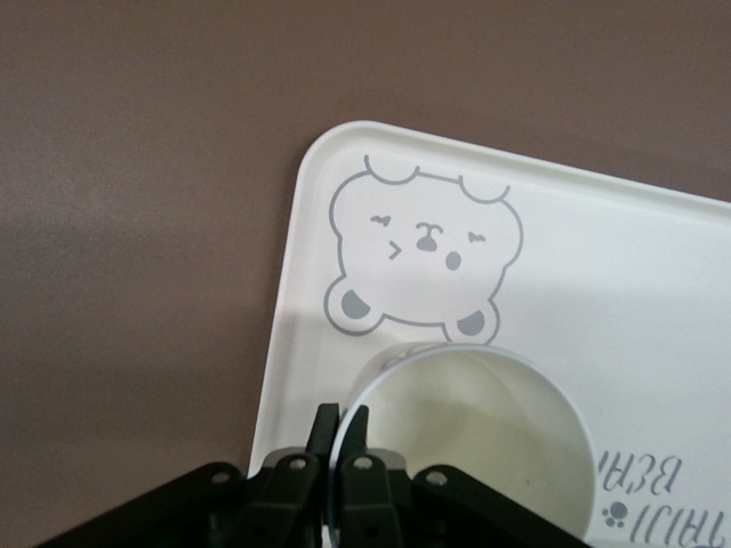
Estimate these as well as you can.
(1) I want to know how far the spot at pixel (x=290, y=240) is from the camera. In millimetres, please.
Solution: 208 mm.
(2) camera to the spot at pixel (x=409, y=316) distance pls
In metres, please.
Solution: 0.23 m.
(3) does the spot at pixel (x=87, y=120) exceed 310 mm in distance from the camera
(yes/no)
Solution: No.
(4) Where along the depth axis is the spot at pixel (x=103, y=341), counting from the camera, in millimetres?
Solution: 210 mm.
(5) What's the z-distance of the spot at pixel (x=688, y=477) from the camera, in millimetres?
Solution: 259 mm.
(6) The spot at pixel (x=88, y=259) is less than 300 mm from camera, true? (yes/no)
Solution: Yes.
